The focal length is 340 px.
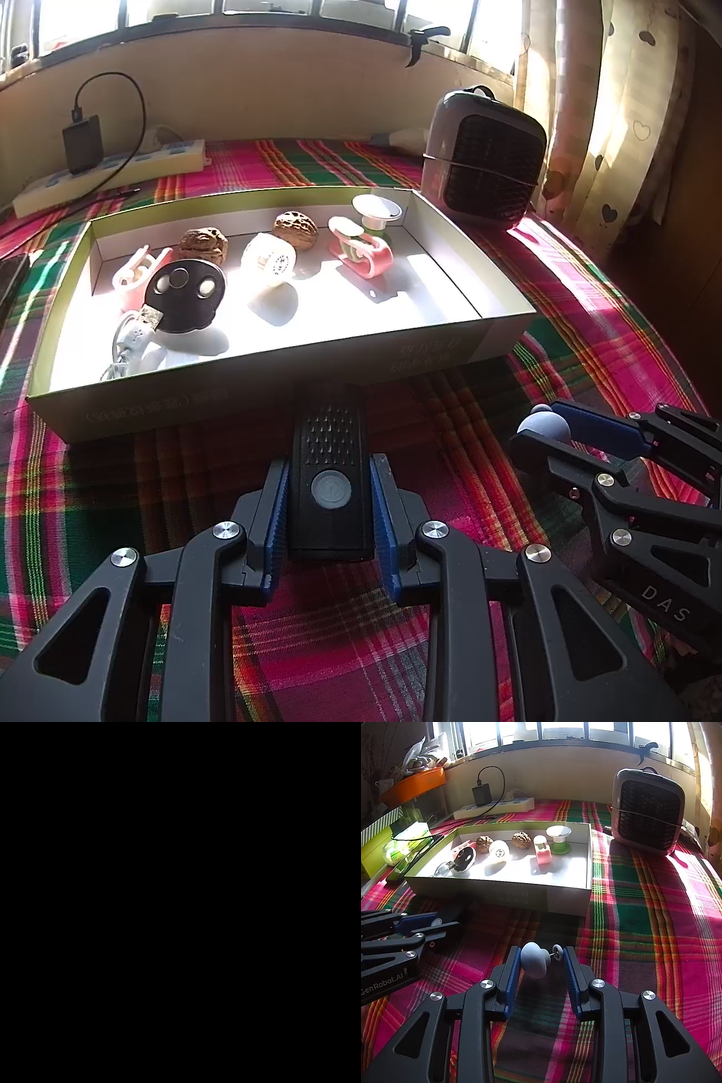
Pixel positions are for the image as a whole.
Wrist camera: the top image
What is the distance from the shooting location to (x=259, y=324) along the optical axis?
0.562 ft

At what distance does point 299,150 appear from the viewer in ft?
1.343

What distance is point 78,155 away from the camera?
0.781ft

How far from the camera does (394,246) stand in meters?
0.248

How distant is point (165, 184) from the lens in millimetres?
284

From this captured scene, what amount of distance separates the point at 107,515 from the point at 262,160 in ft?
1.338

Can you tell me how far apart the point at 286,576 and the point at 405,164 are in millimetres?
499

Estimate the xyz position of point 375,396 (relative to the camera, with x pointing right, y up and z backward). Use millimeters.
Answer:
(6, -16, -157)

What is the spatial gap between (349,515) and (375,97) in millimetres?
586

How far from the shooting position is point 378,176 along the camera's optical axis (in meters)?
0.375

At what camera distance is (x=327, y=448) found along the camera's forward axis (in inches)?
4.40

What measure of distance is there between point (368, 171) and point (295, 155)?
0.327 feet

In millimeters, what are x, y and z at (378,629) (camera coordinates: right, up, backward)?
(9, -93, -92)

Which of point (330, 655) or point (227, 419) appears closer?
point (330, 655)

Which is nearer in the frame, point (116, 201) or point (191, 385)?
point (191, 385)

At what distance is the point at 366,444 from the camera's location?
116mm

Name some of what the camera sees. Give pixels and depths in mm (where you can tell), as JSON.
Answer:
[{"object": "white ball", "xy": [267, 260], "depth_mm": 172}, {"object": "open cardboard box", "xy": [273, 384], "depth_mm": 130}, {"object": "black charger", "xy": [82, 146], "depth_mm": 233}, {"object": "round button", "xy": [332, 478], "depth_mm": 105}, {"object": "cable", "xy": [150, 319]}]

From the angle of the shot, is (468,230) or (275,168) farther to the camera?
(275,168)
